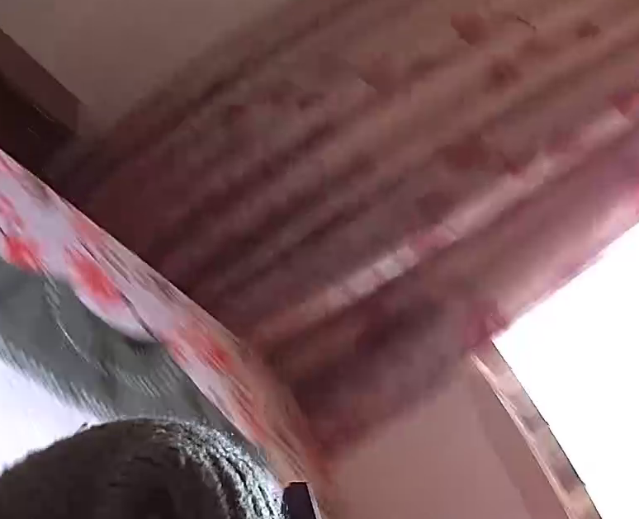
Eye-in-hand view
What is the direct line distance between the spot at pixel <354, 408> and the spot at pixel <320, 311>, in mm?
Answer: Looks like 163 millimetres.
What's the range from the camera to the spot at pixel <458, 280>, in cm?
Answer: It's about 81.2 centimetres away.
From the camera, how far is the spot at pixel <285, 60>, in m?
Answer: Its depth is about 1.336 metres.
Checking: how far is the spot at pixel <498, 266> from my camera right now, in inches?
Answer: It's 31.0 inches away.
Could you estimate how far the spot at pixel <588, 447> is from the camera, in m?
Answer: It's roughly 0.747 metres from the lens.
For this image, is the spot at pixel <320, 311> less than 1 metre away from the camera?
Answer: Yes.
